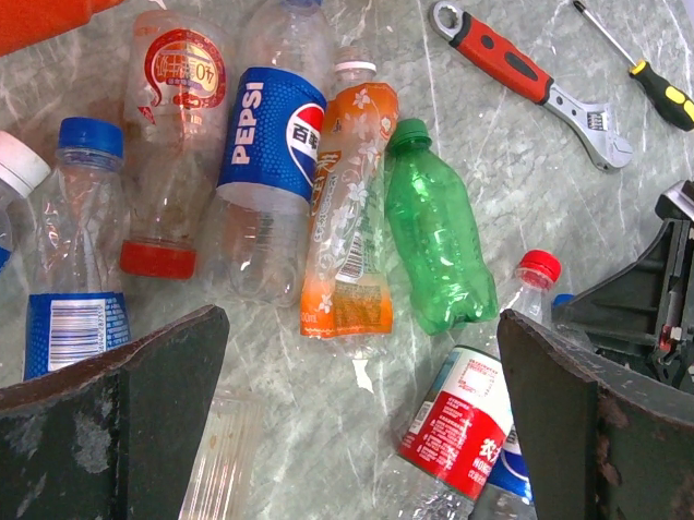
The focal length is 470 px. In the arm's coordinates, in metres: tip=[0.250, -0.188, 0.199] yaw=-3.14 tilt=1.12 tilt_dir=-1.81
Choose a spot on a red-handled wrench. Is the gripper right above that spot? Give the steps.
Red-handled wrench: pixel (488, 50)
Going straight down, the gripper lands at: (247, 329)
Error right in the image ≈ 0.189 m
Error up in the image ≈ 0.248 m
Image right, in the arm's axes = (cos(yaw), sin(yaw)) = (cos(-3.14), sin(-3.14)) = (-1.000, -0.002)
Image up, in the arm's axes = (-sin(yaw), cos(yaw)) = (0.002, -1.000)
Move = error right × image right + error up × image up = 0.189 × (-1.000, -0.002) + 0.248 × (0.002, -1.000) = (-0.189, -0.248) m
New position = tip + move = (0.250, -0.188) + (-0.189, -0.248) = (0.061, -0.436) m
Distance to move = √((-0.189)² + (-0.248)²) = 0.312 m
Lined up (within 0.02 m)? 0.312 ≥ 0.02, so no
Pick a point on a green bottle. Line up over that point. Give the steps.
Green bottle: pixel (427, 204)
Going straight down, the gripper lands at: (247, 329)
Error right in the image ≈ 0.108 m
Error up in the image ≈ 0.088 m
Image right, in the arm's axes = (cos(yaw), sin(yaw)) = (cos(-3.14), sin(-3.14)) = (-1.000, -0.002)
Image up, in the arm's axes = (-sin(yaw), cos(yaw)) = (0.002, -1.000)
Move = error right × image right + error up × image up = 0.108 × (-1.000, -0.002) + 0.088 × (0.002, -1.000) = (-0.108, -0.088) m
New position = tip + move = (0.250, -0.188) + (-0.108, -0.088) = (0.142, -0.276) m
Distance to move = √((-0.108)² + (-0.088)²) = 0.139 m
Lined up already (within 0.02 m)? 0.139 ≥ 0.02, so no
